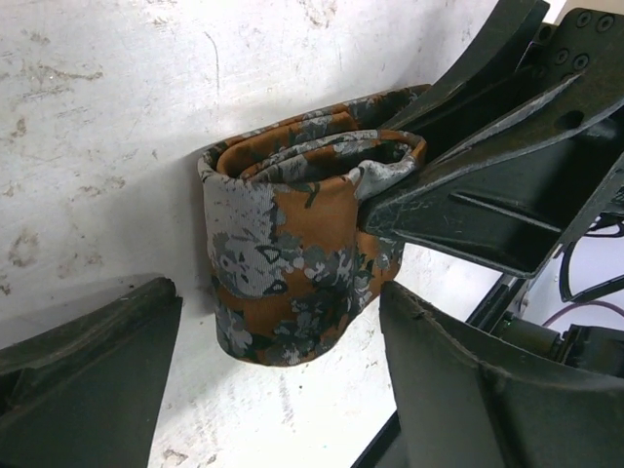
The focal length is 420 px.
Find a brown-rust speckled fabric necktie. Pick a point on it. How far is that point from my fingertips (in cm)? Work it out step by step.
Where the fingertips would meet: pixel (275, 287), depth ≈ 14.9 cm
Brown-rust speckled fabric necktie: pixel (285, 185), depth ≈ 12.1 cm
Ahead = object depth - fingertip depth = 12.1 - 14.9 = -2.8 cm
Right of the fingertips ≈ 0.4 cm
Down from the fingertips ≈ -3.2 cm
Total distance = sqrt(ahead^2 + right^2 + down^2) = sqrt((-2.8)^2 + 0.4^2 + (-3.2)^2) = 4.3 cm
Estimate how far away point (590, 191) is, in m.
0.159
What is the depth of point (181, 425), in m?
0.176
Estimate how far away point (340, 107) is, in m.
0.188
